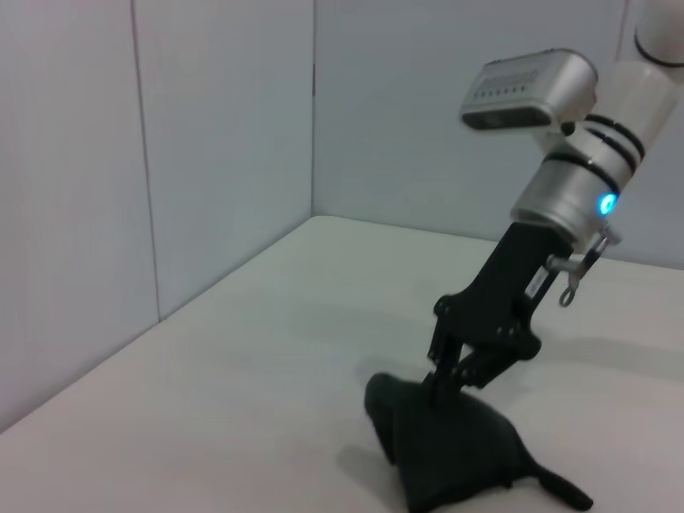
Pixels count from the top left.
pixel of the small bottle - small bottle not visible
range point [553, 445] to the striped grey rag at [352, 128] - striped grey rag not visible
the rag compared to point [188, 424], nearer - the rag
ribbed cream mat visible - nope
